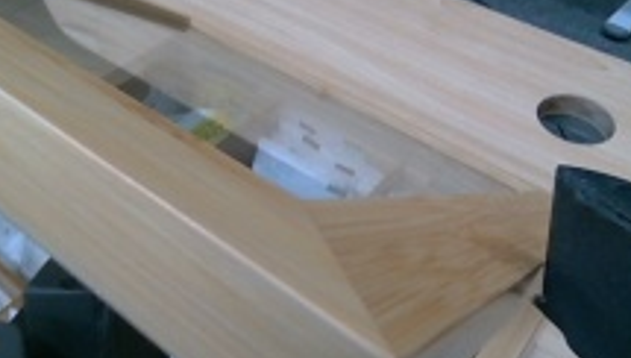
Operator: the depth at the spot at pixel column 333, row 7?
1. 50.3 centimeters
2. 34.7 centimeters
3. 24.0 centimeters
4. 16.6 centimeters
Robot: 1.
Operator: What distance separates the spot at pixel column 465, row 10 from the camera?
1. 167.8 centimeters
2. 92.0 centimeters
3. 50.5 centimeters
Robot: 3.
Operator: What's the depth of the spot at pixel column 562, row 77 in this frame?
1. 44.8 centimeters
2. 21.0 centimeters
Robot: 1.
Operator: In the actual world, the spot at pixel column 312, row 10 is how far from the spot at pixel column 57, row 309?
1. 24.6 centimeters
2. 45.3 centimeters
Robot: 2.
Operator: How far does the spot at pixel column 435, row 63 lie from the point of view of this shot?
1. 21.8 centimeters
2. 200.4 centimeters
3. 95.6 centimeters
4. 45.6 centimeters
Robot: 4.
